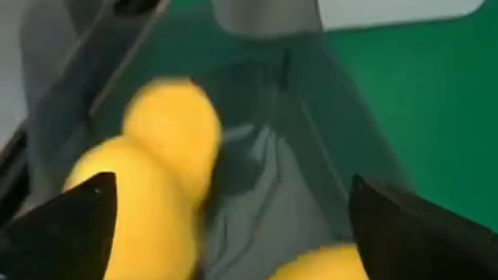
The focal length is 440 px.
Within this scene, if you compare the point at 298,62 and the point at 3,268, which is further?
the point at 298,62

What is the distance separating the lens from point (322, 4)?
0.290 meters

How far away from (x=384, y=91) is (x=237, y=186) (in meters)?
0.116

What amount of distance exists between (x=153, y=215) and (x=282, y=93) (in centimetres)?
13.5

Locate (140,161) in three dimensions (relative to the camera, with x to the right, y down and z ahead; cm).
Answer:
(-4.5, 0.9, 18.0)

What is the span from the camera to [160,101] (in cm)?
22.2

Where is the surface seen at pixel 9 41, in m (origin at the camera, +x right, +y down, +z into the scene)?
(-0.835, -0.342, 1.423)

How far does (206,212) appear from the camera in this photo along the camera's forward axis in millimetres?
244

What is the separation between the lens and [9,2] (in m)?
1.523

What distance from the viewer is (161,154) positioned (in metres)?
0.208

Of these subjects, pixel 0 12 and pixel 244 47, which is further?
pixel 0 12

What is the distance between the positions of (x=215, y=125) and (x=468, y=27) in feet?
0.631

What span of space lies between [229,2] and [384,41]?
11.3 centimetres

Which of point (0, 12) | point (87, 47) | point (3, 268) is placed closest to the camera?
point (3, 268)

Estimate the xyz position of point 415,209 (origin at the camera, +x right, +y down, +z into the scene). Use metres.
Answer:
(0.030, 0.013, 0.087)

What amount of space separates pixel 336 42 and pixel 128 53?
14.4cm

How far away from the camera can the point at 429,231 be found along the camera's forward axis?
78mm

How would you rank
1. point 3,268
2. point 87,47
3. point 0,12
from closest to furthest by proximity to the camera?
1. point 3,268
2. point 87,47
3. point 0,12

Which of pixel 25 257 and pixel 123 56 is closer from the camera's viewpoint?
pixel 25 257

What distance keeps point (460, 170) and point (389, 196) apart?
0.191 meters

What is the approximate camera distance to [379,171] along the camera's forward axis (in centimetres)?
26.3

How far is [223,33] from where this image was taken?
0.979 feet

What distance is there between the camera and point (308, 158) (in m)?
0.260
